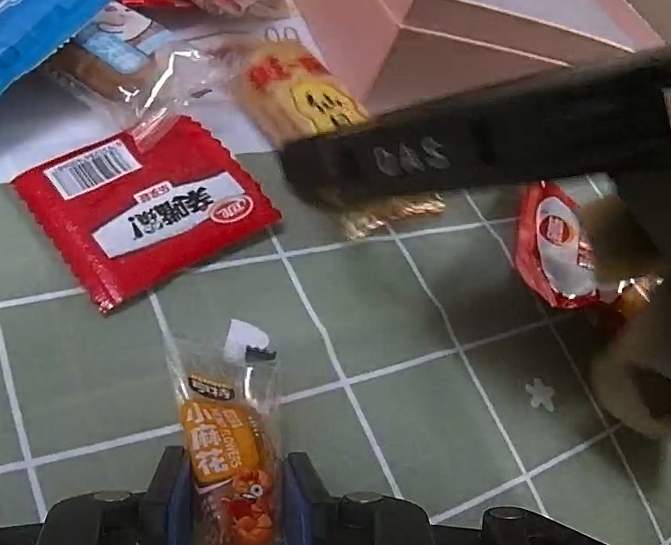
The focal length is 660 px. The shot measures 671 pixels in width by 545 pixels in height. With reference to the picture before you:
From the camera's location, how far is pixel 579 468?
0.212 m

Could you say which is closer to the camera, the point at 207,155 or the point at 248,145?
the point at 207,155

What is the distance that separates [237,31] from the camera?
292 millimetres

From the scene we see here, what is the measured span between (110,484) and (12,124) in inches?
5.38

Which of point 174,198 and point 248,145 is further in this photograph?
point 248,145

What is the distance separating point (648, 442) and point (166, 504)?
0.665 feet

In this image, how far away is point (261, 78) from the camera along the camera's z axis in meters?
0.248

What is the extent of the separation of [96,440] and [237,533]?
0.055 meters

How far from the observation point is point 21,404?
6.13 inches

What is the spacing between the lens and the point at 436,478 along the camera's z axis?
0.189 metres

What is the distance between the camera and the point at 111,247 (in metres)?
0.189

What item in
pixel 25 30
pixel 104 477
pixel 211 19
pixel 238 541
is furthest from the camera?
pixel 211 19

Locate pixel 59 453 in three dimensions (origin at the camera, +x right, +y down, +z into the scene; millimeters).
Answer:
(-69, 46, 152)

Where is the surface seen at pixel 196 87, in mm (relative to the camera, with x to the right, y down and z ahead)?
(-48, -66, 224)

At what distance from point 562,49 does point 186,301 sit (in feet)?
0.679

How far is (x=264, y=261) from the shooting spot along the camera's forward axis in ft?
0.703

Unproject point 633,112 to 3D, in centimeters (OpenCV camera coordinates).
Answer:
(5.1, -2.7, 10.1)

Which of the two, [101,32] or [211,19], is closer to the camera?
[101,32]

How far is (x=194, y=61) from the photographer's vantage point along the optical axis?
0.223 meters

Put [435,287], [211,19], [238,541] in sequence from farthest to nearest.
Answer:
[211,19] → [435,287] → [238,541]

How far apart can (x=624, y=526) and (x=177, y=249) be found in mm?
180

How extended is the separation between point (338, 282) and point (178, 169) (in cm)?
6.6

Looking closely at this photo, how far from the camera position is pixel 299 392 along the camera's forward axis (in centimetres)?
18.9
